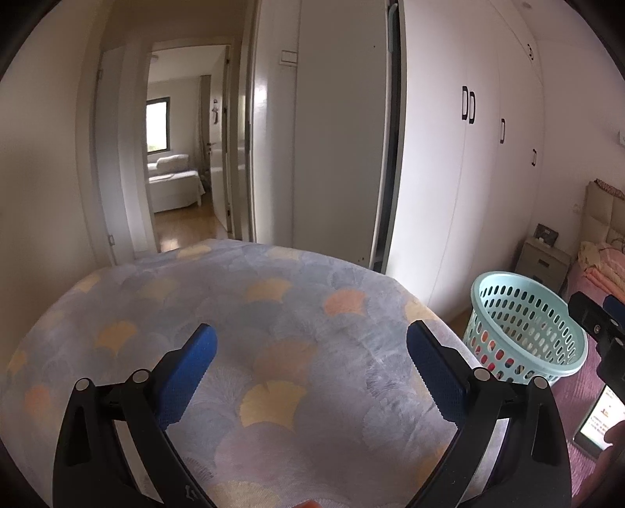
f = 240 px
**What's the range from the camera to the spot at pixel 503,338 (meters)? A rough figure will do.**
It's 0.22 m away.

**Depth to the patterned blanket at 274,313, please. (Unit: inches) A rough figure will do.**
It's 10 in away.

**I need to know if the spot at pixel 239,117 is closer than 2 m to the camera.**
Yes.

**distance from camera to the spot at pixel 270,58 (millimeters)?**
It's about 719 mm away.

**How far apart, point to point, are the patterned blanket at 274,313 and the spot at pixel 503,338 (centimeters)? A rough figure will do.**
I get 29 cm.

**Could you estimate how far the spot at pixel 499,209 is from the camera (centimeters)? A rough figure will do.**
Maybe 97 cm.

